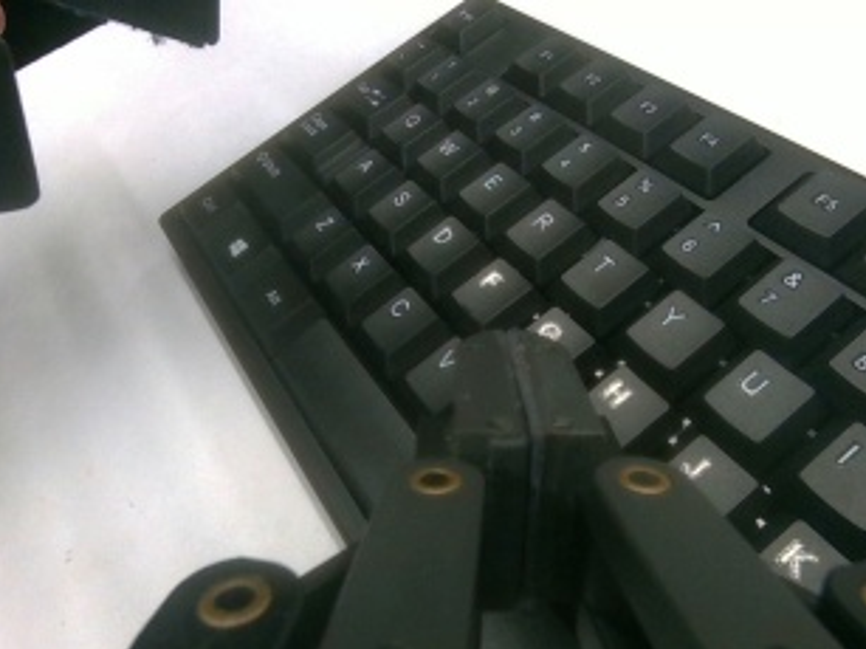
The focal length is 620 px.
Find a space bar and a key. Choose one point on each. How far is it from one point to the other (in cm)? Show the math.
Space bar: pixel (356, 424), depth ≈ 12.6 cm
Key: pixel (607, 286), depth ≈ 12.4 cm
Gap across the image ≈ 5.8 cm
Depth gap = 12.6 - 12.4 = 0.2 cm
Total distance = √(gap across the image² + depth gap²) = √(5.8² + 0.2²) = 5.8 cm
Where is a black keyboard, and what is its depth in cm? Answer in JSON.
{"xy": [802, 331], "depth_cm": 10.9}
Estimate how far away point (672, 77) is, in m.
0.18
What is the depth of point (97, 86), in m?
0.27
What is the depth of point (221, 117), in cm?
23.4
